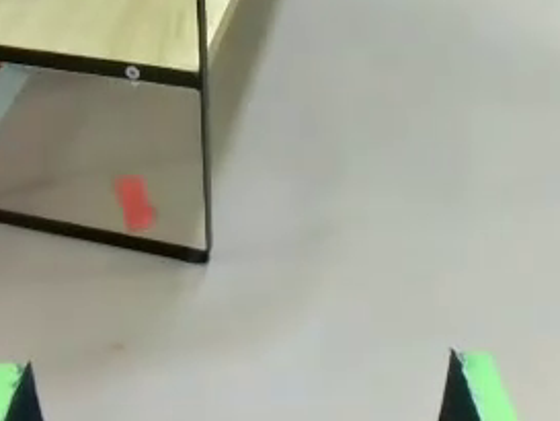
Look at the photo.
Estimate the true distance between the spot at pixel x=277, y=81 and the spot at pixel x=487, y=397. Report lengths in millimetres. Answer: Around 521 millimetres, point to point.
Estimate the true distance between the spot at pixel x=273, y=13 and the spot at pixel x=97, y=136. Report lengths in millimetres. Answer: Around 224 millimetres, point to point.
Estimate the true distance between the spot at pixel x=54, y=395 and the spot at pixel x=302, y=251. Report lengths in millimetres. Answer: Around 188 millimetres, point to point.
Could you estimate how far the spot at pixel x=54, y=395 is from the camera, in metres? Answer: That's 0.419 metres.
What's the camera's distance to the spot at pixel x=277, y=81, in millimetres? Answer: It's 621 millimetres away.
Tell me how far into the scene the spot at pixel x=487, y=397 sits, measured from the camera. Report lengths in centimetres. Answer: It's about 12.0 centimetres away.
